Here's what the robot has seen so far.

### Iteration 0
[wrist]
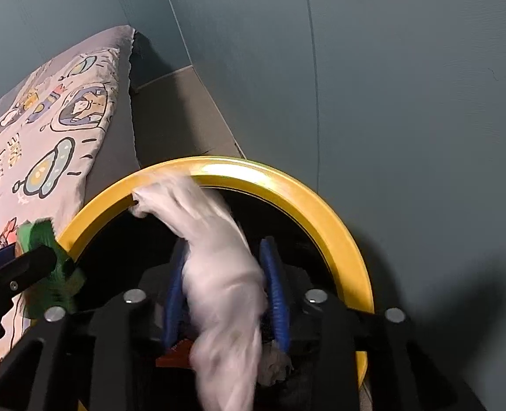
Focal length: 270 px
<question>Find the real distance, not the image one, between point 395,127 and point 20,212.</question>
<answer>21.6 inches</answer>
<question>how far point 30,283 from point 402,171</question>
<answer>10.3 inches</answer>
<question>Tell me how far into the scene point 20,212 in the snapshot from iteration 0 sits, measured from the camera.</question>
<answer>13.6 inches</answer>

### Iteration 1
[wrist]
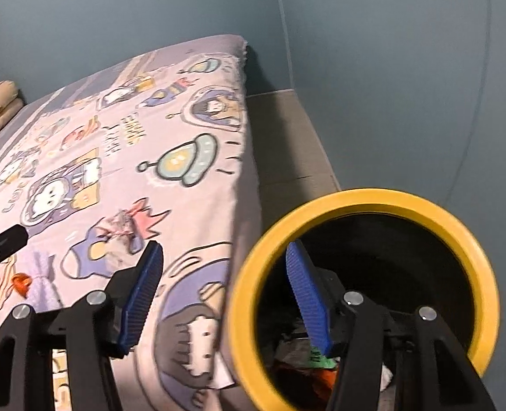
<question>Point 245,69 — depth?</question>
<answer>62.0 inches</answer>
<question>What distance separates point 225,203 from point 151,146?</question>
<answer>10.5 inches</answer>
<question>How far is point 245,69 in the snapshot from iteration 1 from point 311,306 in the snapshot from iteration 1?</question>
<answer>68.3 inches</answer>
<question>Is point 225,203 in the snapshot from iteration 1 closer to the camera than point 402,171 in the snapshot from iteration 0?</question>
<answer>no</answer>
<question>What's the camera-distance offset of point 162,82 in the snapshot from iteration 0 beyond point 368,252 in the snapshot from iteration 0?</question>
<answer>46.3 inches</answer>
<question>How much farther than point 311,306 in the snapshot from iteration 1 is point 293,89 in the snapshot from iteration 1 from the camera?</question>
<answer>61.4 inches</answer>
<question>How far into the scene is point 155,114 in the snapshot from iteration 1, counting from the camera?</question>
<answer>26.7 inches</answer>
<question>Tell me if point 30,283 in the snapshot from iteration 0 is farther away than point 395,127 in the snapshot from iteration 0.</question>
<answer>no</answer>
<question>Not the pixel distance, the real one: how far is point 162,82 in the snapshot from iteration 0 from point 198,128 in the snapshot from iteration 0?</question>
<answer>24.8 inches</answer>
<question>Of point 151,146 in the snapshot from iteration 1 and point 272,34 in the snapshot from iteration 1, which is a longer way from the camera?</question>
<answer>point 272,34 in the snapshot from iteration 1</answer>
